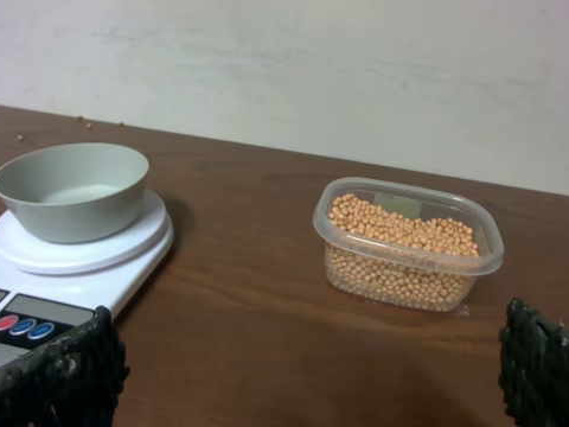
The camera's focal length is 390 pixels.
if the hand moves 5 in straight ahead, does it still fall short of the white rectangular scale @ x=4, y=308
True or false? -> True
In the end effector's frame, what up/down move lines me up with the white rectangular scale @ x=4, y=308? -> Down: 11.2 cm
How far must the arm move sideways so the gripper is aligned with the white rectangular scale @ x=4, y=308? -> Left: 22.4 cm
